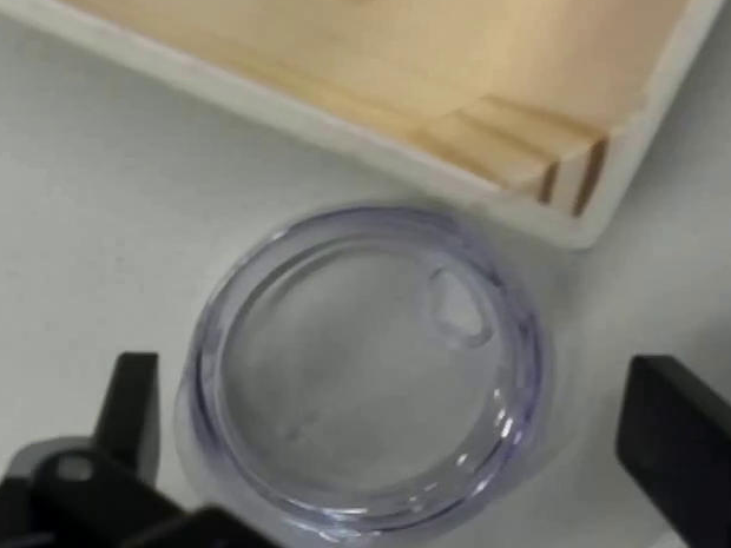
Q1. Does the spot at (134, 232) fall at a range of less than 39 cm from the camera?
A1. yes

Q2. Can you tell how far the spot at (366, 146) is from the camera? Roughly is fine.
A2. 12 cm

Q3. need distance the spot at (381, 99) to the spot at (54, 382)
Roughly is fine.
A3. 9 cm

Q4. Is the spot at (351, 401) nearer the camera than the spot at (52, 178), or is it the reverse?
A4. the spot at (52, 178)

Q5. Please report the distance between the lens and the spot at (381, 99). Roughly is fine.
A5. 18 cm

